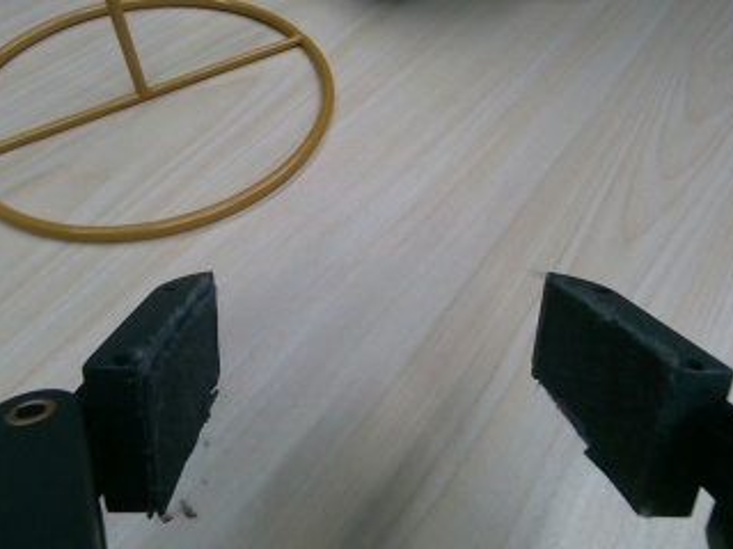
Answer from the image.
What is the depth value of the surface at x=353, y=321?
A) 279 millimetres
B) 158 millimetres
B
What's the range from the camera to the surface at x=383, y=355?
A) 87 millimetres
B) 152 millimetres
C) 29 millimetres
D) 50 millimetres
B
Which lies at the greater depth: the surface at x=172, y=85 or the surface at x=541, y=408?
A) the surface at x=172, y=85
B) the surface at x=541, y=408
A
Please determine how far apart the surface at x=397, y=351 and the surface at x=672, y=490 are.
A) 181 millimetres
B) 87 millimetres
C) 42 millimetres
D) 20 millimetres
B
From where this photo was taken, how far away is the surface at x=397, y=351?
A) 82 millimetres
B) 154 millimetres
B
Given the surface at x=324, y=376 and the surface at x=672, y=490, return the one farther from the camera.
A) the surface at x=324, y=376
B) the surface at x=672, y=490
A
